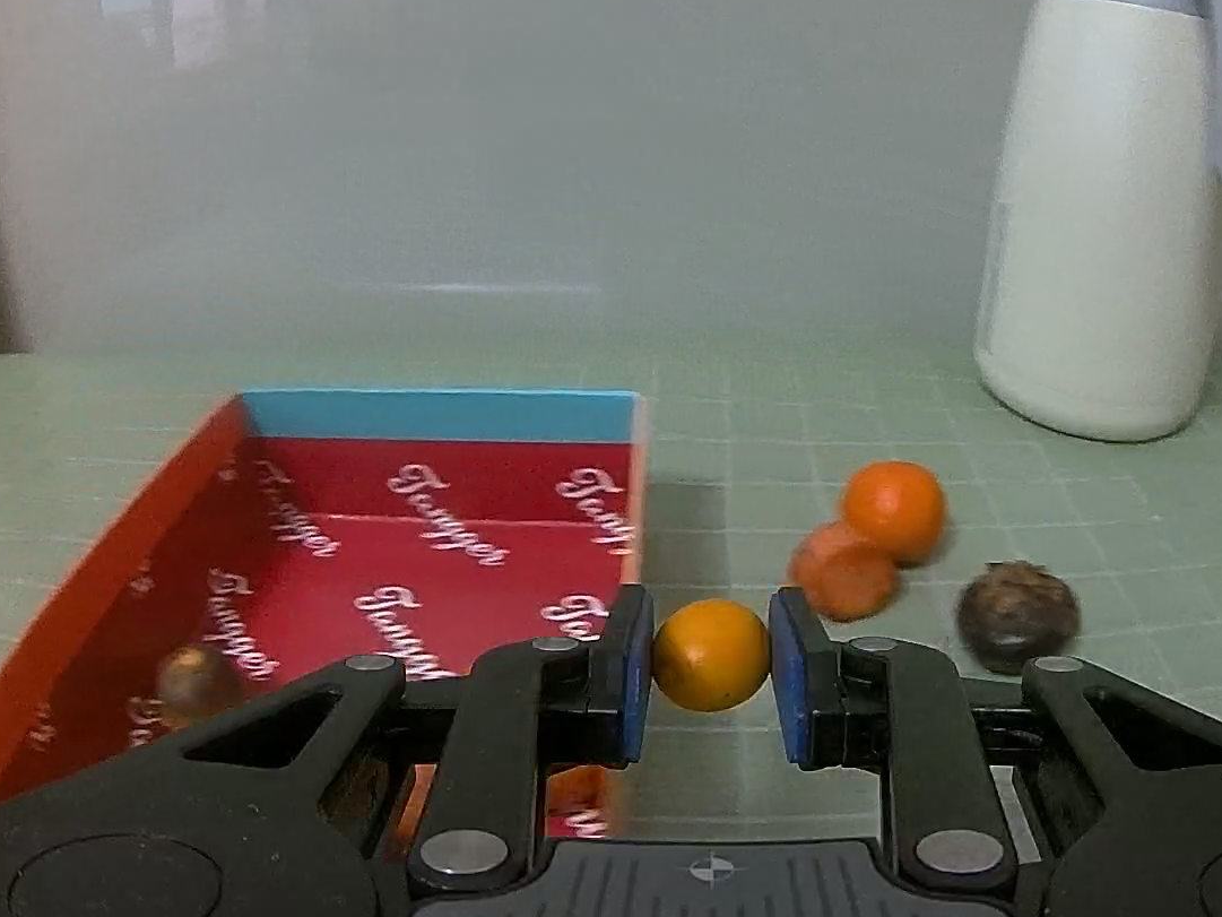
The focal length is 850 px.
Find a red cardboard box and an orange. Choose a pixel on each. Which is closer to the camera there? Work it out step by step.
Red cardboard box: pixel (433, 529), depth ~ 31.6 cm
Orange: pixel (710, 651), depth ~ 12.3 cm
Depths: 12.3 < 31.6
Answer: orange
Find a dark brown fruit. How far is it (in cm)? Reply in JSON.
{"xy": [1017, 615], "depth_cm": 25.0}
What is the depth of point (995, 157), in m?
0.456
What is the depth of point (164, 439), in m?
0.372
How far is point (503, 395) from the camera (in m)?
0.302
